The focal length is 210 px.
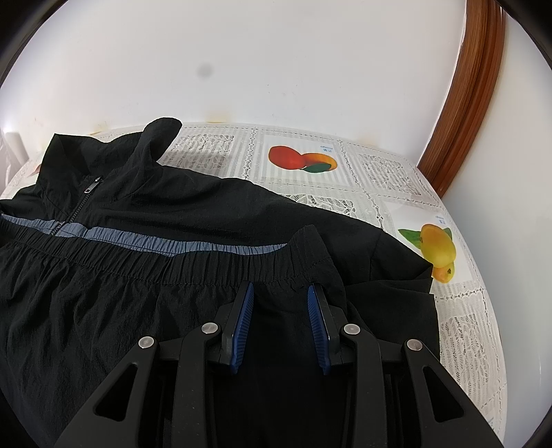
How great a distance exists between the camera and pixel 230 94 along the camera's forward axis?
0.270 metres

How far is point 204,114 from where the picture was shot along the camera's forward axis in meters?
0.291

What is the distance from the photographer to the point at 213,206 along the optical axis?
149 mm

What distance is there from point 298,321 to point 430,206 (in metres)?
0.241

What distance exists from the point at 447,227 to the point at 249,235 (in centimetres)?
24.2

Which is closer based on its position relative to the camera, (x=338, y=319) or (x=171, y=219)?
(x=338, y=319)

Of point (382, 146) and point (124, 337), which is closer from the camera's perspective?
point (124, 337)

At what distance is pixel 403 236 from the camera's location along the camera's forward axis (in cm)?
18.7

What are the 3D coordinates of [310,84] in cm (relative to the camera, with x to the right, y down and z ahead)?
(4.7, -22.0, 26.1)

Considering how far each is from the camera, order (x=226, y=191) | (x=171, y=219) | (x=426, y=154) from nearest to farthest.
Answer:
(x=171, y=219) → (x=226, y=191) → (x=426, y=154)

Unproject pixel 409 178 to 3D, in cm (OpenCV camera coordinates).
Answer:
(19.6, -8.1, 27.1)

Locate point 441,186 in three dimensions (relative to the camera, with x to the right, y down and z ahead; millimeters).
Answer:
(301, -85, 305)

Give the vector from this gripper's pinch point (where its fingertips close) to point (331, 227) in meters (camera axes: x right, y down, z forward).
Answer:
(0.034, -0.039, 0.011)

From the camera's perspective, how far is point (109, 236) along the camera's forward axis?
0.121m

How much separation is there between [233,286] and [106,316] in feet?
0.273

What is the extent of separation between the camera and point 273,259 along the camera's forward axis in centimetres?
12.7

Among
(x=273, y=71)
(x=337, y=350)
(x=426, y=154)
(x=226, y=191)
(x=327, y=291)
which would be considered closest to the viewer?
(x=337, y=350)

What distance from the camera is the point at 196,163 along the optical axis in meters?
0.225

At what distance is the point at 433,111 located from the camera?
25.4 cm

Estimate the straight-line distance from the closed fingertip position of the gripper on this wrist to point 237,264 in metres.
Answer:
0.031

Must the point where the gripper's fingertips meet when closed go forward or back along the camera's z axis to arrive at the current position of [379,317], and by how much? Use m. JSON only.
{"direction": "back", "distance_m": 0.023}

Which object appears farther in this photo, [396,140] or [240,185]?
[396,140]

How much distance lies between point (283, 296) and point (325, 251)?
0.114 feet

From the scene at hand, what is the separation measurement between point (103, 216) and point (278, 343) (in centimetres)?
16.0

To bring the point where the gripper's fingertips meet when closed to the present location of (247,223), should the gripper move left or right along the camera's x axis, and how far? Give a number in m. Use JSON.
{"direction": "left", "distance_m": 0.022}

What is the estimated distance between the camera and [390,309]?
0.351 ft

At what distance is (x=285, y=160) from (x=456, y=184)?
1.031 ft
